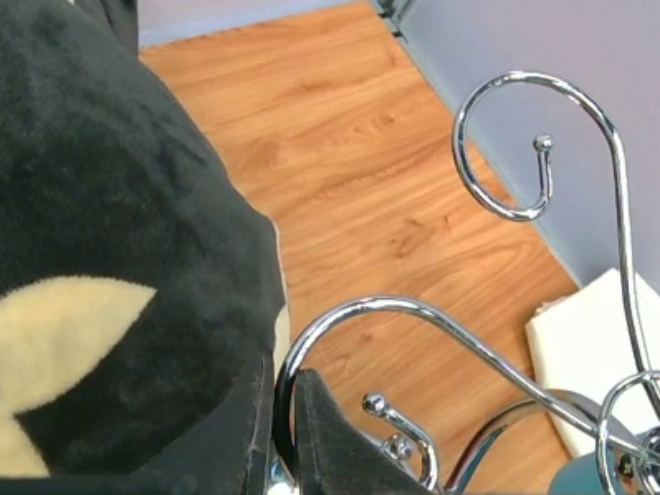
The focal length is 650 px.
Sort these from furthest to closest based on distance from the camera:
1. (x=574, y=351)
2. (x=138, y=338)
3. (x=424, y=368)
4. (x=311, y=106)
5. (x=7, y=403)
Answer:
(x=311, y=106) → (x=574, y=351) → (x=424, y=368) → (x=138, y=338) → (x=7, y=403)

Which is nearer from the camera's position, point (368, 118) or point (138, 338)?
point (138, 338)

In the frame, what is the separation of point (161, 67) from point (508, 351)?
421mm

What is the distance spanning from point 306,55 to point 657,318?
1.489ft

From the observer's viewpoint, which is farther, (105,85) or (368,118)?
(368,118)

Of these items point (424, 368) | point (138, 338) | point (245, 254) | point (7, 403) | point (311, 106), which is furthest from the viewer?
point (311, 106)

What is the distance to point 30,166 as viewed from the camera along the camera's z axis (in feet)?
0.798

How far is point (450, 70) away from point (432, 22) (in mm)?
61

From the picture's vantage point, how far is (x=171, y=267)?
0.279 metres

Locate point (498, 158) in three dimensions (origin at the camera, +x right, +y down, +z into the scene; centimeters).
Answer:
(19.3, -10.2, 76.6)

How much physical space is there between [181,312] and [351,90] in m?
0.465

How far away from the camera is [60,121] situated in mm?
256

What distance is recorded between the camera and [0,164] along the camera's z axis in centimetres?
23.6

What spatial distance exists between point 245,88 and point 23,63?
0.390 m

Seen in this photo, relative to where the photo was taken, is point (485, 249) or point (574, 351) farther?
point (485, 249)

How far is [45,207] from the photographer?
24.4 cm

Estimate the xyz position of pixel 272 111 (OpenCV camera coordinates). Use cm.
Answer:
(-5.7, -13.0, 63.5)

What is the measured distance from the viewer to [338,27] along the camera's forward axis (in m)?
0.735

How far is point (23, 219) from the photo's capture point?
0.780 feet

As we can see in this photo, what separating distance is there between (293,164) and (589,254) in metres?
0.361

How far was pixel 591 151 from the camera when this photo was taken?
71.3 centimetres

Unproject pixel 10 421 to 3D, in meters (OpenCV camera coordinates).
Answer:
(-0.124, 0.067, 0.238)

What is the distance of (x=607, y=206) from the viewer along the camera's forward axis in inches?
28.37
